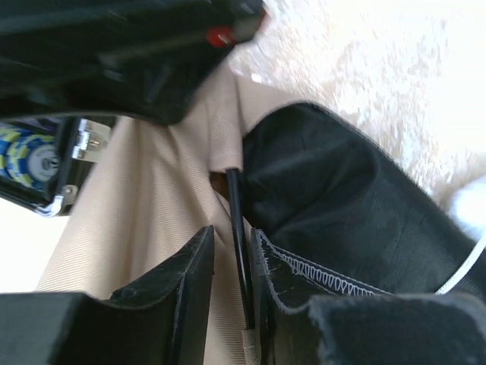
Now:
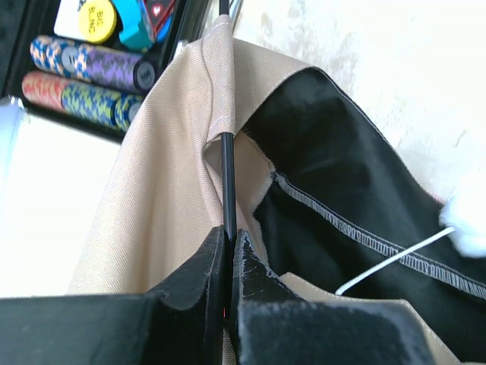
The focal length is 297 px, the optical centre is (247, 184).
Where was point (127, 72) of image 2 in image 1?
hidden
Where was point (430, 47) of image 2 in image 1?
[473, 66]
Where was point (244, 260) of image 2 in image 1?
on the gripper
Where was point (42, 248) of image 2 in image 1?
out of view
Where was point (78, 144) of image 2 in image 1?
out of view
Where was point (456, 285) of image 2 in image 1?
out of view
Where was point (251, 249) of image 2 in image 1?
on the gripper
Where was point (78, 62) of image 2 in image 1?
out of view
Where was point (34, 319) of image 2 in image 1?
on the gripper
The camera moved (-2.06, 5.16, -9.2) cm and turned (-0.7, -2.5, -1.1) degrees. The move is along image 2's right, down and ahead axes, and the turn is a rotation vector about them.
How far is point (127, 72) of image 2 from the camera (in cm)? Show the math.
Match in image 1: hidden, so can't triangulate
Depth ≈ 29.9 cm
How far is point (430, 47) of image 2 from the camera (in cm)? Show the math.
Match in image 1: (473, 66)
Lens distortion: small
With the camera's turn undone = (473, 66) rotated by (0.7, 2.5, 1.1) degrees = (498, 62)
Parallax in x = 498 - 430 = 68 px
Pixels from centre = 498 - 247 = 251 px
Depth = (focal length * move right - pixels from centre * move ahead) / parallax = (297 * (-2.06) - 251 * (-9.2)) / 68 = (-611.82 - (-2309.2)) / 68 = 1697.38 / 68 = 25.0 cm
